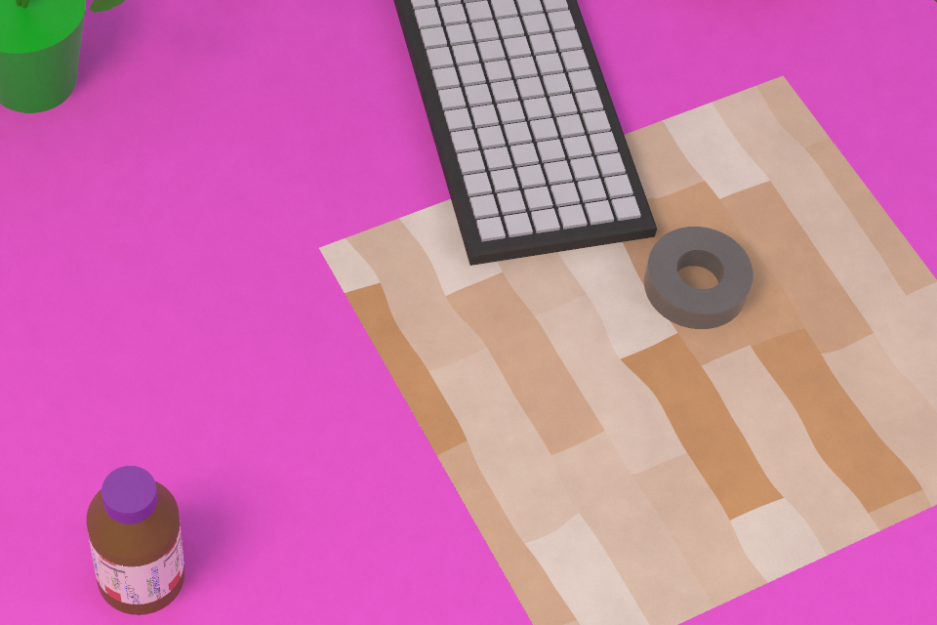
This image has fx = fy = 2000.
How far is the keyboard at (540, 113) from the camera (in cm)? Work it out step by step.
Actual span ≈ 13.2 cm
Endpoints: (436, 144), (609, 93)
Apparent span = √((609 - 436)² + (144 - 93)²) = 180 px
Distance = focal length × actual span / apparent span = 2000 × 13.2 / 180 = 146.7 cm
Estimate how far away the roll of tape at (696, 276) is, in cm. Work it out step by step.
Actual span ≈ 7.0 cm
Endpoints: (648, 261), (748, 294)
Apparent span = √((748 - 648)² + (294 - 261)²) = 105 px
Distance = focal length × actual span / apparent span = 2000 × 7.0 / 105 = 133.3 cm
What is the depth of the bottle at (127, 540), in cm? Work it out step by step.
Actual span ≈ 5.1 cm
Endpoints: (91, 545), (181, 534)
Apparent span = √((181 - 91)² + (545 - 534)²) = 91 px
Distance = focal length × actual span / apparent span = 2000 × 5.1 / 91 = 112.1 cm
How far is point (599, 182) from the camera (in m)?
1.368
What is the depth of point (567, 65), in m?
1.423
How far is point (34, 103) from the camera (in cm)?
137.4
